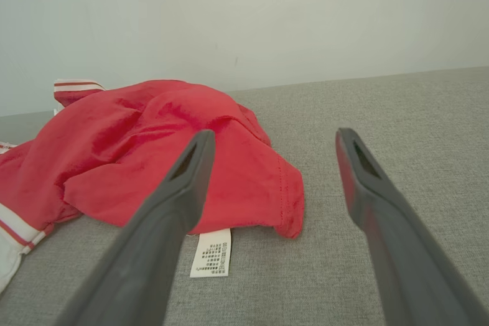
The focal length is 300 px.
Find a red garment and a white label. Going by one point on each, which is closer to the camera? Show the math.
Red garment: at (90, 168), depth ≈ 28.4 cm
White label: at (212, 257), depth ≈ 20.9 cm
Compare the depths: 20.9 < 28.4
Closer: white label
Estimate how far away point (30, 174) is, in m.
0.268
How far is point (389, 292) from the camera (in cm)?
6.6
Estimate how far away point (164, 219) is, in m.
0.074
